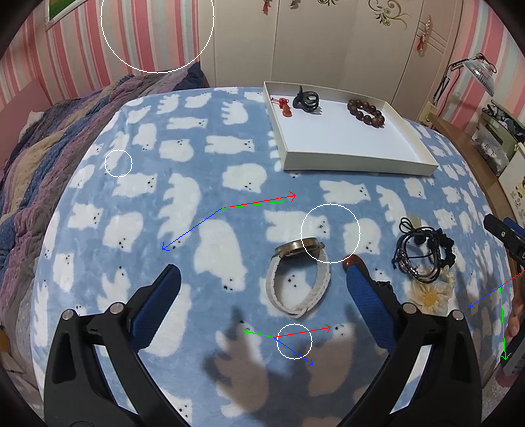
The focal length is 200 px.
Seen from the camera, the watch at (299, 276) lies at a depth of 20 cm.
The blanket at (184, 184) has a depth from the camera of 25 cm.
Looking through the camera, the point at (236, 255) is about 21 cm away.
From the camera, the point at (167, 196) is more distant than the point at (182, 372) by 10 cm.
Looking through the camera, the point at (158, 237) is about 21 cm away.
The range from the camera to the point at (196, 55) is 121 cm.
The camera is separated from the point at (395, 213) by 25 cm.
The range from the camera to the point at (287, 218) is 23 cm.
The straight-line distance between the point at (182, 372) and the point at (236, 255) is 14 cm.
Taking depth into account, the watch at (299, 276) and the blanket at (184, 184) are 18 cm apart.
